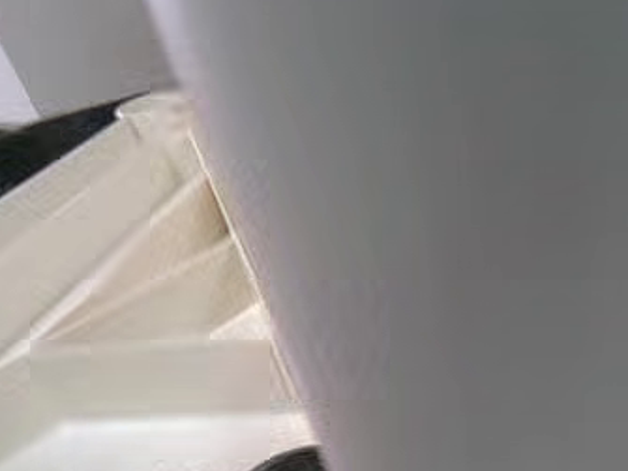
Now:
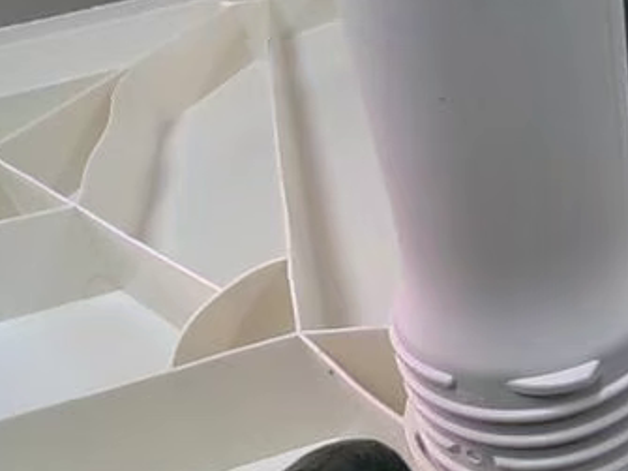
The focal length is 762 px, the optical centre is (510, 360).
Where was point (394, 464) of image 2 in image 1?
on the gripper
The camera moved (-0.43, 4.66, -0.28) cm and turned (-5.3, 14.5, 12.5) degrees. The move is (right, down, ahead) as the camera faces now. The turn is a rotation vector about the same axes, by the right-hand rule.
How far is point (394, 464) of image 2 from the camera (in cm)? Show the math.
Match in image 1: it moves with the camera, so can't triangulate
Estimated depth ≈ 8.9 cm
